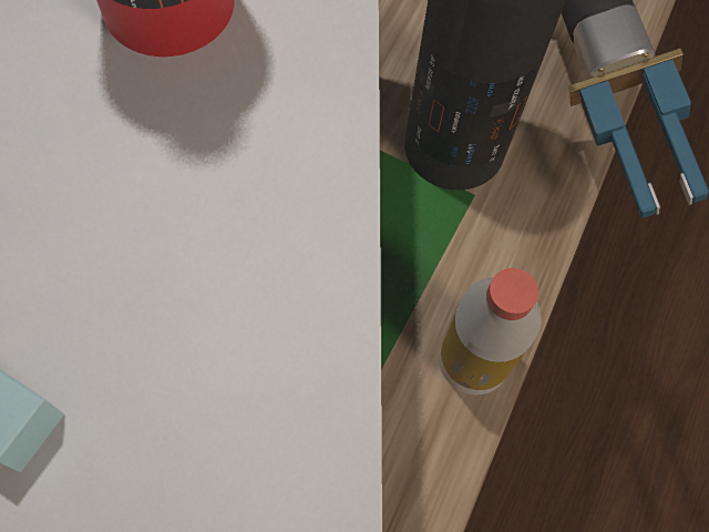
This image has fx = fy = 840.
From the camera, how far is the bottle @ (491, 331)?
About 54.0 cm.

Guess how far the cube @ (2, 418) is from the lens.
About 35.2 cm.

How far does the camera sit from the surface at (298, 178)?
About 43.7 cm.

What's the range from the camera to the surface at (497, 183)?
About 72.1 cm.

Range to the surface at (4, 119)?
About 44.5 cm.

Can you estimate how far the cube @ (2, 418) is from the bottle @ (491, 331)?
About 30.3 cm.

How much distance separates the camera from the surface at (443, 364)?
About 63.9 cm.

